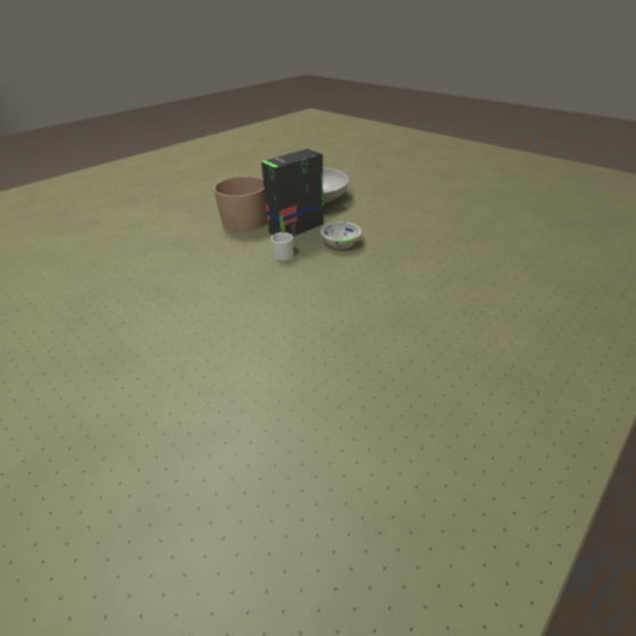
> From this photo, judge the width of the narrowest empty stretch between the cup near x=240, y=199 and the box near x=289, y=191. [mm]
22
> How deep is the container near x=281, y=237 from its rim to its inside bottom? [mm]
24
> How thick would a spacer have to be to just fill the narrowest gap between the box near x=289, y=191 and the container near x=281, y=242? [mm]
27
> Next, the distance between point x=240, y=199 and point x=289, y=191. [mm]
83
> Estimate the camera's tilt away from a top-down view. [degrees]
50
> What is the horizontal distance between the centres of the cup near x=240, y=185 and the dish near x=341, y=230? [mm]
181
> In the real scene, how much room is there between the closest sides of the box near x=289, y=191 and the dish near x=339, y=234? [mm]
35
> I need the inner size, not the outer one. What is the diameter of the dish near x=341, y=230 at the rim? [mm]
55
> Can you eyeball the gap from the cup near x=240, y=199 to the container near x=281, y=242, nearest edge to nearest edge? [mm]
80
